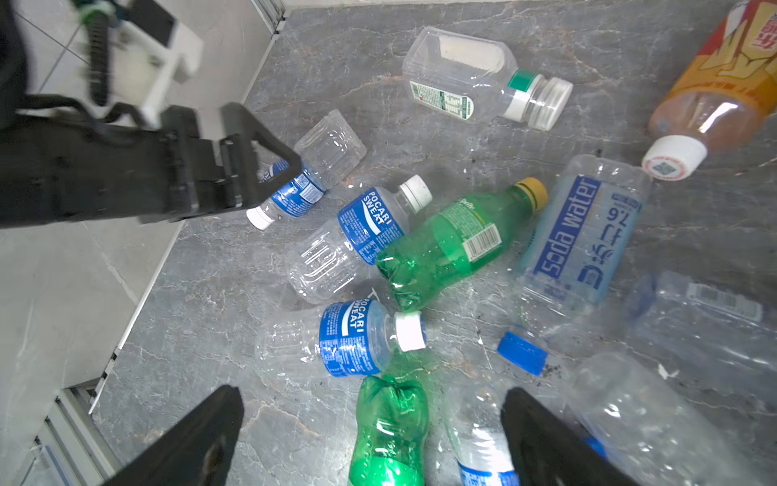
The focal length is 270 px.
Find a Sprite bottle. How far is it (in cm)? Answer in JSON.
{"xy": [454, 244], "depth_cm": 22.1}
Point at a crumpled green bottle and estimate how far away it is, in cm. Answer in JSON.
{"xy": [391, 424], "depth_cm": 21.2}
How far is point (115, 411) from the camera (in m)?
0.388
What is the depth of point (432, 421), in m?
0.247
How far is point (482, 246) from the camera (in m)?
0.222
